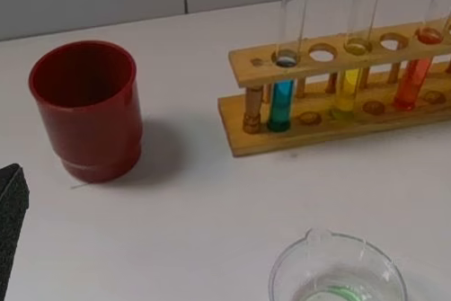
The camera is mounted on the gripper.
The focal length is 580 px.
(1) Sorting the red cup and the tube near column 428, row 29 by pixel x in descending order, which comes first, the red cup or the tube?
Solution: the tube
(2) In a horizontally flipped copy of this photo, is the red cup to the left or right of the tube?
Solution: right
